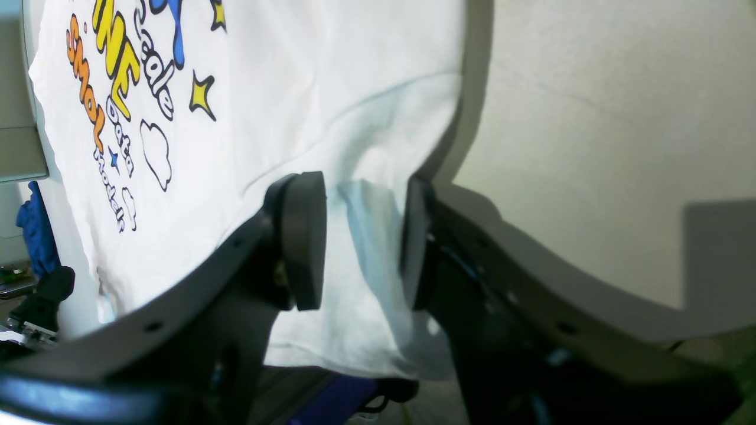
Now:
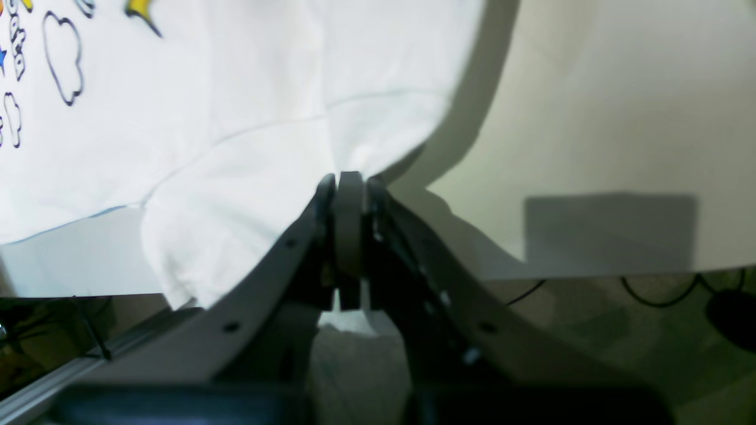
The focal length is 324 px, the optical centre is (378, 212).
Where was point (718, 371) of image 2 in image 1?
out of view
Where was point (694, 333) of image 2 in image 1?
out of view
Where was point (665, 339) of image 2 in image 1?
out of view
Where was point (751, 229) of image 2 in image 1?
out of view
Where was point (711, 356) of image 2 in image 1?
out of view
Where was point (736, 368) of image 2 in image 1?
out of view
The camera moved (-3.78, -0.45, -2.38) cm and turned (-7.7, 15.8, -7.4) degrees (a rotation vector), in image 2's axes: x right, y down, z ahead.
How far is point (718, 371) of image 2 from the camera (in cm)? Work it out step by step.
Same point in image 1: out of view, so can't triangulate
Depth by eye ~ 74.6 cm
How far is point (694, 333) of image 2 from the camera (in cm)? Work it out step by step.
Same point in image 1: out of view, so can't triangulate
Depth by eye ~ 75.1 cm
